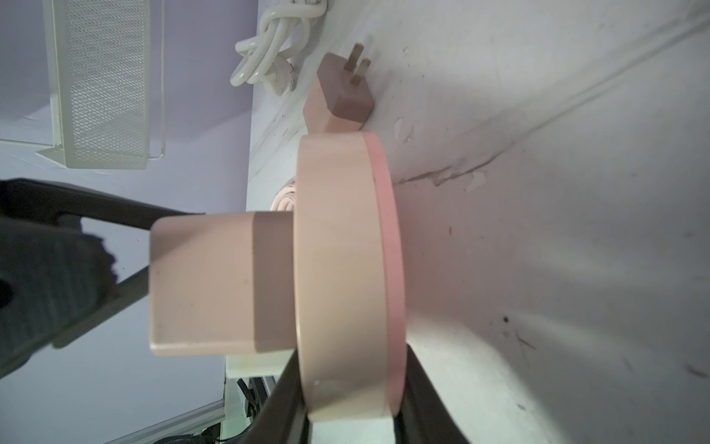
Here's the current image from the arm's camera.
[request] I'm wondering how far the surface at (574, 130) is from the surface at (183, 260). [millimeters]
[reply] 135 mm
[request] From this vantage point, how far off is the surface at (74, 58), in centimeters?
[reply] 24.2 cm
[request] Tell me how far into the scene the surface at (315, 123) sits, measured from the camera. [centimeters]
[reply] 16.5 cm
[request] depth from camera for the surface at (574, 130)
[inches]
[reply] 3.1 in
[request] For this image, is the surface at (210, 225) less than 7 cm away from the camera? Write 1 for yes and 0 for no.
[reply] 0
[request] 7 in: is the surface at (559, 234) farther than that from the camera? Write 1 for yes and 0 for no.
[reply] 0
